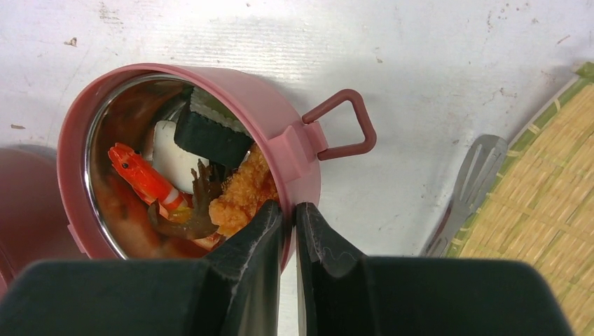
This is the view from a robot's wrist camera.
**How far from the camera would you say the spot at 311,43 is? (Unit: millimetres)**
224mm.

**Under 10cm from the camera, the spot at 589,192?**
No.

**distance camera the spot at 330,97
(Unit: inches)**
8.3in.

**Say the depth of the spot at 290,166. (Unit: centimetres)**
13.5cm.

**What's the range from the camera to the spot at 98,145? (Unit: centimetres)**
18.7cm.

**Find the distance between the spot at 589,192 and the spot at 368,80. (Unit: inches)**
7.5in.

